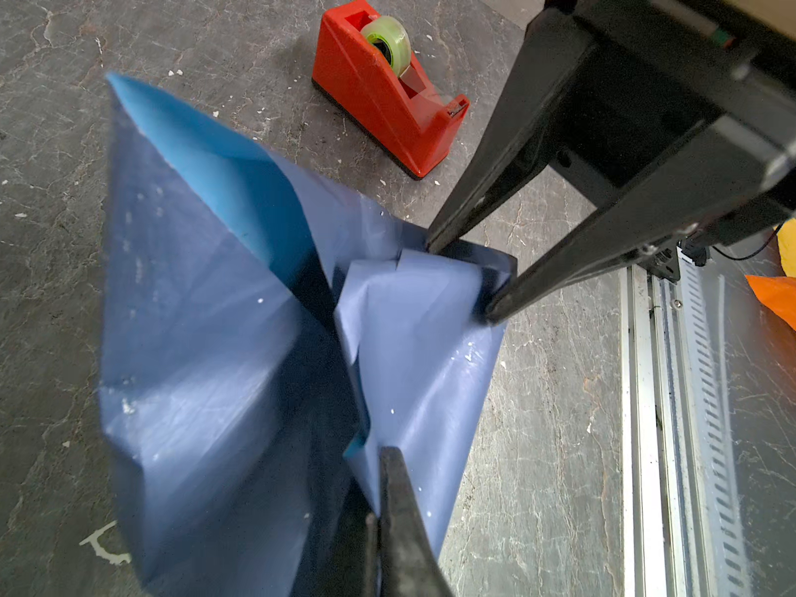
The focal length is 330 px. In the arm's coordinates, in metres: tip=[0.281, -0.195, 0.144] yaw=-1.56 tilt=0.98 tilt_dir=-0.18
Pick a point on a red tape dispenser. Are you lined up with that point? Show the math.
Red tape dispenser: at (369, 71)
Going straight down, the gripper lands at: (321, 474)
Offset right in the image ≈ 0.011 m
Offset up in the image ≈ 0.301 m
Image right, in the arm's axes = (cos(yaw), sin(yaw)) = (cos(-1.56), sin(-1.56)) = (0.011, -1.000)
Image up, in the arm's axes = (-sin(yaw), cos(yaw)) = (1.000, 0.011)
Move = offset right × image right + offset up × image up = 0.011 × (0.011, -1.000) + 0.301 × (1.000, 0.011) = (0.301, -0.008) m
Target = tip + move = (0.281, -0.195) + (0.301, -0.008) = (0.582, -0.203) m
Distance to move = √(0.301² + (-0.008)²) = 0.301 m
Lined up (within 0.02 m)? 0.301 ≥ 0.02, so no
